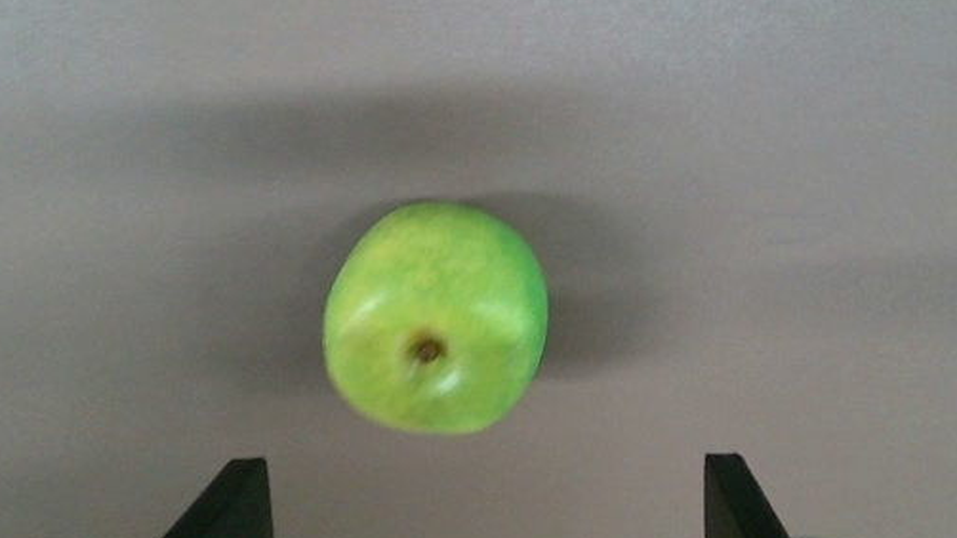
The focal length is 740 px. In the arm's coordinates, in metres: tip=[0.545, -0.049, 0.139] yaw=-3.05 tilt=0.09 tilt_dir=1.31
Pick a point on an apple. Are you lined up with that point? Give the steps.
Apple: pixel (433, 317)
Where the gripper would land: (509, 327)
Error right in the image ≈ -0.025 m
Error up in the image ≈ 0.005 m
Image right, in the arm's axes = (cos(yaw), sin(yaw)) = (cos(-3.05), sin(-3.05)) = (-0.996, -0.091)
Image up, in the arm's axes = (-sin(yaw), cos(yaw)) = (0.091, -0.996)
Move = error right × image right + error up × image up = -0.025 × (-0.996, -0.091) + 0.005 × (0.091, -0.996) = (0.025, -0.003) m
New position = tip + move = (0.545, -0.049) + (0.025, -0.003) = (0.570, -0.052) m
Distance to move = √(0.025² + (-0.003)²) = 0.025 m
Lined up (within 0.02 m)? 0.025 ≥ 0.02, so no
